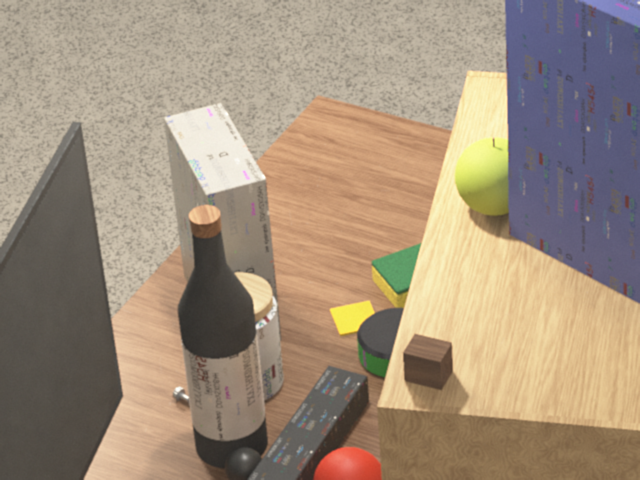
Q: Which would the camera see as farther away: the bottle seen at (220,349) or the block seen at (428,361)?
A: bottle
Q: Give the depth of the ball seen at (241,463) relative to the camera. Use feet. Just the number.
A: 7.8
Q: How far does the block seen at (428,361) sit from the tile seen at (351,317) in feet? Just the number.
A: 2.0
